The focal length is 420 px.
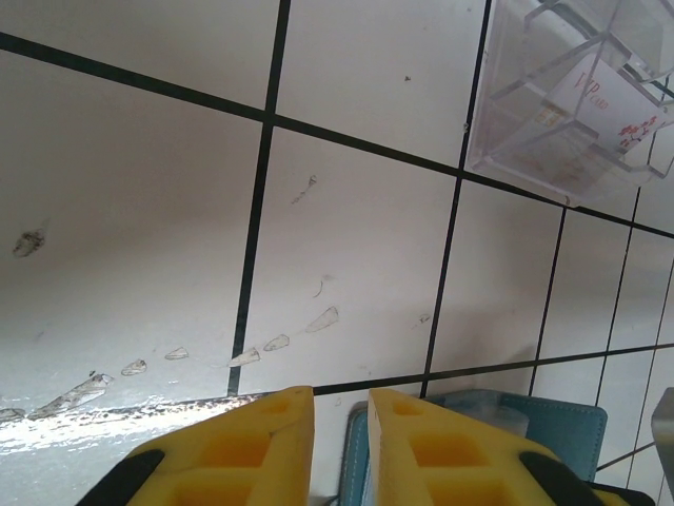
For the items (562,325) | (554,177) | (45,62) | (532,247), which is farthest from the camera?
(562,325)

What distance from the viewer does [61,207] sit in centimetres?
11.2

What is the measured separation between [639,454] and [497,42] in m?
0.406

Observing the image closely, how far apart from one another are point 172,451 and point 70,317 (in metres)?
0.074

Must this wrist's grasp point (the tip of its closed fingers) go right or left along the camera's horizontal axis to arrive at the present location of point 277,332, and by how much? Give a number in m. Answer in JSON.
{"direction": "left", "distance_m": 0.023}

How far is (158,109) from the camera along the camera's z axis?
12.2 centimetres

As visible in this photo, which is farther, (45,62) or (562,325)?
(562,325)

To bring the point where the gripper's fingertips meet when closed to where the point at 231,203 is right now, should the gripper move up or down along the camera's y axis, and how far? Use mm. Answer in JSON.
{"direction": "up", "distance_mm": 51}

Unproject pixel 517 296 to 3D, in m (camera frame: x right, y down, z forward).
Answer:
(0.105, 0.024, 0.239)

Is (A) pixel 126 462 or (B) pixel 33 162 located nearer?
(A) pixel 126 462

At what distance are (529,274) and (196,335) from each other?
0.628 ft

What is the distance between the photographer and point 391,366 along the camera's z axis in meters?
0.190

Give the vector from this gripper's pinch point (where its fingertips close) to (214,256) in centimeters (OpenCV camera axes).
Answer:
(-4.1, -3.4, 4.4)

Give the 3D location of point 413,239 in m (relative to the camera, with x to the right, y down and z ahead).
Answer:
(0.035, -0.007, 0.187)

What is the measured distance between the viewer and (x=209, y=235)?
0.136 meters

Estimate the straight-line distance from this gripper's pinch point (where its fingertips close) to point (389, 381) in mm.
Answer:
103

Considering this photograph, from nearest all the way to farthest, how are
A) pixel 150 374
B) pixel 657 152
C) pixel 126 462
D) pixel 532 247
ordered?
1. pixel 126 462
2. pixel 150 374
3. pixel 532 247
4. pixel 657 152

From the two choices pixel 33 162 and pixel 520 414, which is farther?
pixel 520 414

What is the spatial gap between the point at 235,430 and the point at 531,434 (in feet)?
0.716

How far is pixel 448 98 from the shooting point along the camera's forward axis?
0.610 feet

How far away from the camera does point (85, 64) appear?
0.362 ft

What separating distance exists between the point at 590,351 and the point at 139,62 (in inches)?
12.95

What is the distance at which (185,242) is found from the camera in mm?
132

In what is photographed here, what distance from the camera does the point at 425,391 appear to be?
8.13 inches

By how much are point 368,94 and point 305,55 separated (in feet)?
0.097

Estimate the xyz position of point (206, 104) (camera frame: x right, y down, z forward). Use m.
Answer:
(-0.040, -0.047, 0.129)

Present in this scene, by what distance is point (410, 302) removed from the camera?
19.1 cm
